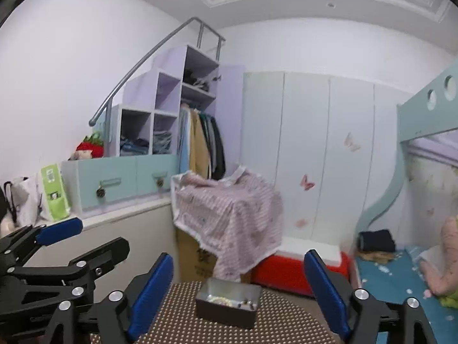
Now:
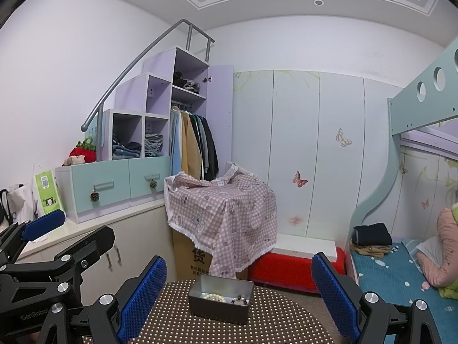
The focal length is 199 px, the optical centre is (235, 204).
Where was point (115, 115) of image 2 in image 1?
[124, 111]
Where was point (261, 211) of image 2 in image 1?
[267, 213]
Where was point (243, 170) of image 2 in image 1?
[251, 171]
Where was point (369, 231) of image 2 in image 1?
[374, 237]
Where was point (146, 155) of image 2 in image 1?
[154, 152]
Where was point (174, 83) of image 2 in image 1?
[184, 81]
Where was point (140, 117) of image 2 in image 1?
[149, 114]
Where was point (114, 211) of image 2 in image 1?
[120, 207]
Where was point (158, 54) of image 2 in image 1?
[169, 51]
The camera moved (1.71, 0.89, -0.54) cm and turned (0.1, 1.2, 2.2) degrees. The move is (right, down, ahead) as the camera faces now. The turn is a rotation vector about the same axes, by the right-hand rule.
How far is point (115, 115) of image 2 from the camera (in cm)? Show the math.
In image 1: (124, 111)
Lens distortion: too large to triangulate
Depth ~ 90.6 cm
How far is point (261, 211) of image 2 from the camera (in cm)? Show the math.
In image 1: (267, 213)
Lens distortion: small
Corrected for the turn = (267, 213) rotated by (-0.1, -1.2, -2.2) degrees = (263, 212)
Disparity in x = 263 - 261 = 2 px, too small to triangulate
Depth ~ 140.9 cm
